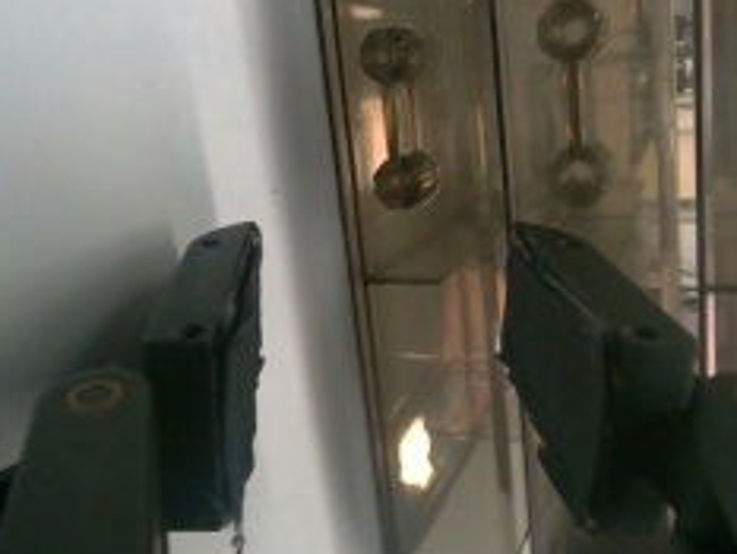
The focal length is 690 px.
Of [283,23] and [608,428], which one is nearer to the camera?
[608,428]

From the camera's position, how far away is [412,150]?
0.459 feet

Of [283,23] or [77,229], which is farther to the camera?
[283,23]

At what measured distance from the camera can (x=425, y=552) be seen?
0.17 metres

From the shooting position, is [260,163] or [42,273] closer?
[42,273]

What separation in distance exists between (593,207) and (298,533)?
0.09m

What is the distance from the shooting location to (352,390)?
0.16m

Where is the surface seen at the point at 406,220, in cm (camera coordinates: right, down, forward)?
(0.8, -1.2, 14.7)

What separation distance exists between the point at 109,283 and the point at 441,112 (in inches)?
2.83

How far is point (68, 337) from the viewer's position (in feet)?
0.30

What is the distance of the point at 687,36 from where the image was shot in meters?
0.12

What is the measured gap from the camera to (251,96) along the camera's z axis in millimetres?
124

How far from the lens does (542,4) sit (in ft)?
0.41

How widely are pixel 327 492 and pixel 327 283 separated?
0.05 metres

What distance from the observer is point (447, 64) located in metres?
0.14

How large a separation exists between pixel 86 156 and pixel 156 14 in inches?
1.05

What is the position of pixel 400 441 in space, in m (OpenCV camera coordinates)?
(0.007, 0.039, 0.166)

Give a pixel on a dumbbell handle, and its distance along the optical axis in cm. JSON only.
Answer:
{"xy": [400, 118], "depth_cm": 14.2}
